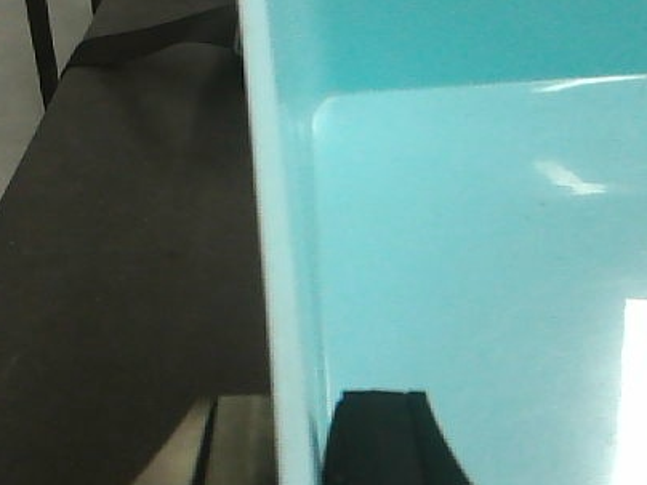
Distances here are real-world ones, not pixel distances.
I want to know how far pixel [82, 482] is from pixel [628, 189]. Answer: 38.2 cm
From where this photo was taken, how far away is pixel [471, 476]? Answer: 16.9 cm
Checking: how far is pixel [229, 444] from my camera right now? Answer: 8.9 cm
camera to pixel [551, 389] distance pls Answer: 18.2 cm
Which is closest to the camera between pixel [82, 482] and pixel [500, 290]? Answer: Pixel [500, 290]
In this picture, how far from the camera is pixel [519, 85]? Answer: 22.8 cm
